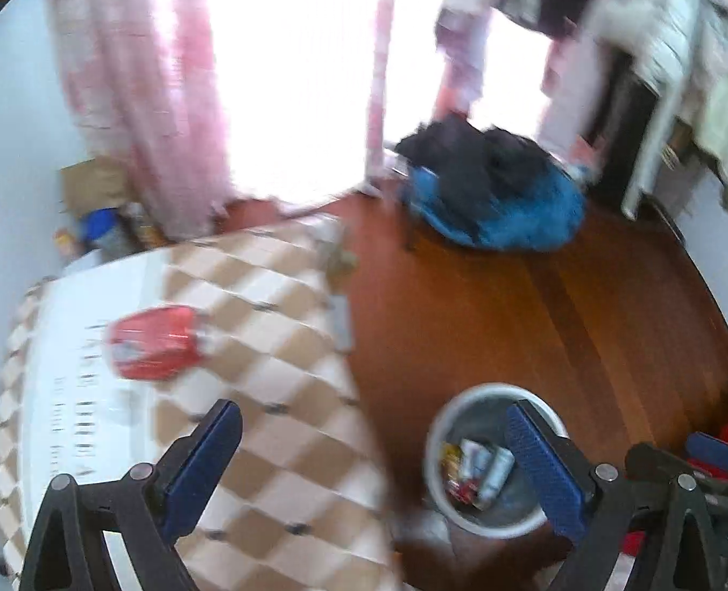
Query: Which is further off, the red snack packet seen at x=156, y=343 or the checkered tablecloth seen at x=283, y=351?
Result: The checkered tablecloth.
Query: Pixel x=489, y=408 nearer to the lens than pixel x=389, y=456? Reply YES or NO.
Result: YES.
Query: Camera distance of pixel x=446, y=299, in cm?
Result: 90.7 cm.
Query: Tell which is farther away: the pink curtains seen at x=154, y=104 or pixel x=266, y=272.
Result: The pink curtains seen at x=154, y=104.
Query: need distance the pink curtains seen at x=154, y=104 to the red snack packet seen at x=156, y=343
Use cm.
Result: 67.1 cm.
